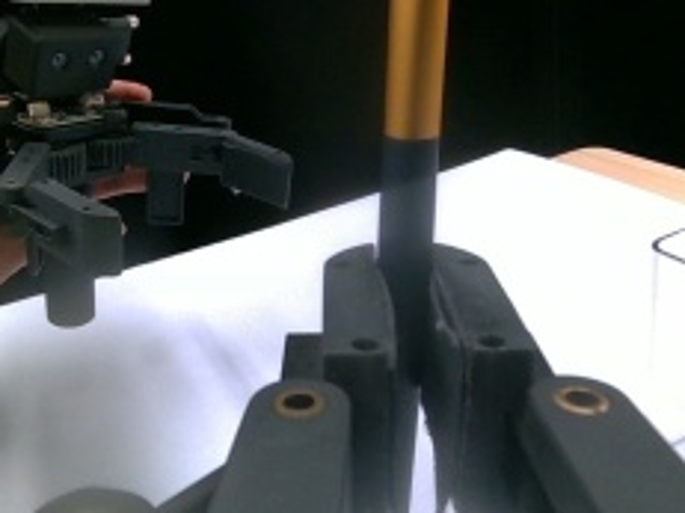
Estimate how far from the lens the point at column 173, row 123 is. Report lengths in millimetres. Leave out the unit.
312
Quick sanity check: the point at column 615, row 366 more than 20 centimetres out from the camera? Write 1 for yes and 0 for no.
1
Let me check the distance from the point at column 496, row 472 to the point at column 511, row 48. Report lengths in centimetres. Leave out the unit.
145.8
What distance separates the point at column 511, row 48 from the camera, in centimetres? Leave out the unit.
141.0
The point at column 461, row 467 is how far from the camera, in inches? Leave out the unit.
3.1
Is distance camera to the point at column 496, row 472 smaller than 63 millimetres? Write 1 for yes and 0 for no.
0
